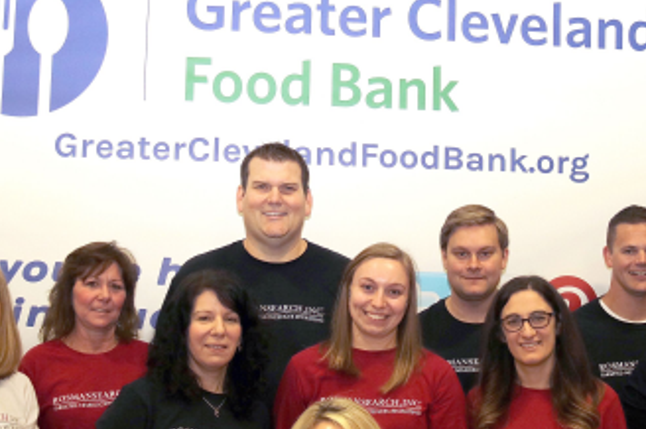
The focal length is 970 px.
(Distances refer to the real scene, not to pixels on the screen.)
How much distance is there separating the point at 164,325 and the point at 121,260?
15.8 inches

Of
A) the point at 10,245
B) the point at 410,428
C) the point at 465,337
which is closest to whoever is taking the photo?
the point at 410,428

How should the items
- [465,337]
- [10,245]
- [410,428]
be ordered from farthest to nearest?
[10,245] → [465,337] → [410,428]

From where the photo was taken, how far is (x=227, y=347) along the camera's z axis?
2.45m

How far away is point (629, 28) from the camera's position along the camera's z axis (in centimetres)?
368

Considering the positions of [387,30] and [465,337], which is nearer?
[465,337]

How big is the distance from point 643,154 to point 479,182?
641mm

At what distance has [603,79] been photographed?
12.0 feet

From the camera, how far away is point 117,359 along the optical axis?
2.77 m

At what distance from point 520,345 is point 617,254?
0.66 m

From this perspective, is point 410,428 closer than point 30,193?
Yes

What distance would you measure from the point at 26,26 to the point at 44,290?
96cm

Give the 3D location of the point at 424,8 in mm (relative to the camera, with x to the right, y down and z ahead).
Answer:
(384, -777, 3658)

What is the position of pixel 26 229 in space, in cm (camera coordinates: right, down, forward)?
(-105, 5, 351)

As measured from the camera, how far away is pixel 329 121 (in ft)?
11.9

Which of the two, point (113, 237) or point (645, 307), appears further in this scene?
point (113, 237)

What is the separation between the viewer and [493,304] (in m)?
2.67

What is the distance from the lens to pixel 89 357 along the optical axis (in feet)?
9.06

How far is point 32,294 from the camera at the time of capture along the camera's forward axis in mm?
3495

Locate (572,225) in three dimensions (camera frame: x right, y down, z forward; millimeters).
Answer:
(937, 41, 3595)

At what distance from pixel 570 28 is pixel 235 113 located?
1310 mm

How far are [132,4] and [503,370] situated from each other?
1.96 m

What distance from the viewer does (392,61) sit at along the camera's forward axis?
3.64 metres
